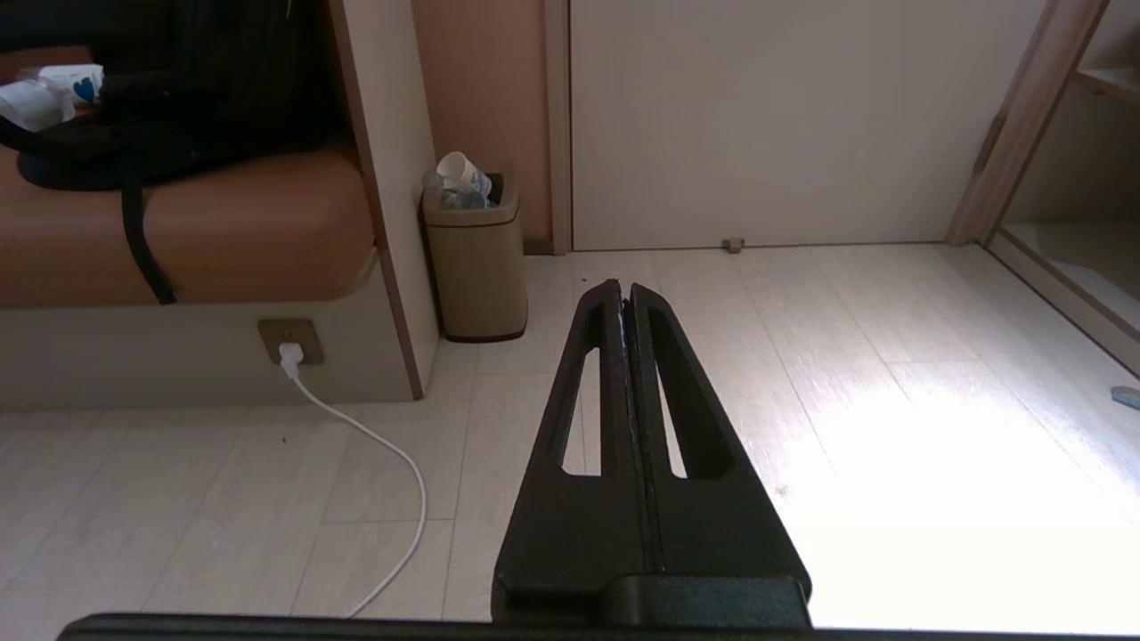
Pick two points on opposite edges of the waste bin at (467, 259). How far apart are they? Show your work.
Actual size ≈ 16.6 cm
Edges: (433, 262), (523, 255)
Size in the image = sqrt((523 - 433)^2 + (262 - 255)^2) = 90 px
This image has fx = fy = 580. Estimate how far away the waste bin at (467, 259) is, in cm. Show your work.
Depth = focal length * actual size / size in the image = 580 * 16.6 / 90 = 107.0 cm
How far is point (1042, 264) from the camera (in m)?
1.260
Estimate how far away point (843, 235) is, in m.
1.426
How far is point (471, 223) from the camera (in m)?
1.007
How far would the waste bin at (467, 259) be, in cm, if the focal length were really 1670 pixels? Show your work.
Depth = focal length * actual size / size in the image = 1670 * 16.6 / 90 = 308.0 cm
